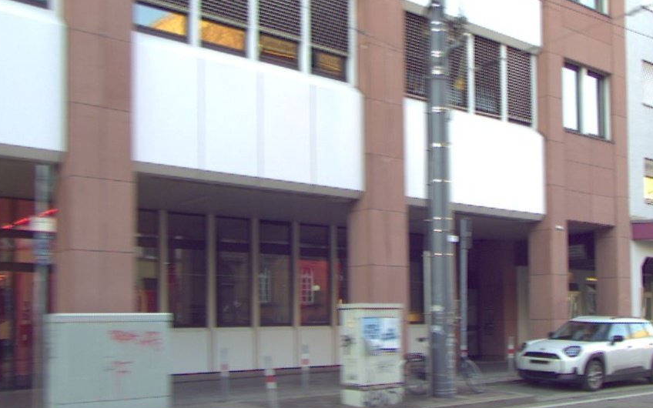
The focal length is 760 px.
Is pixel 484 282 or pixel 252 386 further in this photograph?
pixel 484 282

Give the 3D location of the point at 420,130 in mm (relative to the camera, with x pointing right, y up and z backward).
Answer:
(2050, 1515, -16722)

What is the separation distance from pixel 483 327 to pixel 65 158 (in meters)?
16.1

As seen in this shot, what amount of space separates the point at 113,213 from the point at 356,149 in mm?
5367

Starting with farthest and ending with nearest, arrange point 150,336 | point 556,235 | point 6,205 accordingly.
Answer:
1. point 556,235
2. point 6,205
3. point 150,336

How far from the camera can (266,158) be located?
1412 cm

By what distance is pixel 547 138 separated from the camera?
1939cm

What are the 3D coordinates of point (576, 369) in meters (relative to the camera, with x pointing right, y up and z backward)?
(5.25, -3.32, -15.55)

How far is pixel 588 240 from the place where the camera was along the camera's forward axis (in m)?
21.9

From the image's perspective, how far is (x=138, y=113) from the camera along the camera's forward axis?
12617 millimetres

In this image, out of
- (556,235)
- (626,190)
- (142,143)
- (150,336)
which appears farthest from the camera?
(626,190)

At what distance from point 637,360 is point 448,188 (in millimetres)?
5784

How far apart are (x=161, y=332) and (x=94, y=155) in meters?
2.83

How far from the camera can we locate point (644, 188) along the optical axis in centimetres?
2429

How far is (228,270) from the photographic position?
2131 cm

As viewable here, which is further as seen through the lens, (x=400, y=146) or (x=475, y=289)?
(x=475, y=289)

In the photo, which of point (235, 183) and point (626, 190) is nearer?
point (235, 183)

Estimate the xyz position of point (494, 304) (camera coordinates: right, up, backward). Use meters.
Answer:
(5.34, -3.08, -23.83)

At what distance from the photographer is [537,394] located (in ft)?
47.7

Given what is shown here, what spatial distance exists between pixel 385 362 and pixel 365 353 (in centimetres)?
41

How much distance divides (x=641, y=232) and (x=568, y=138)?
3.76 m

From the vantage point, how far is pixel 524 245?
63.3 feet

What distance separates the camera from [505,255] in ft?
79.2
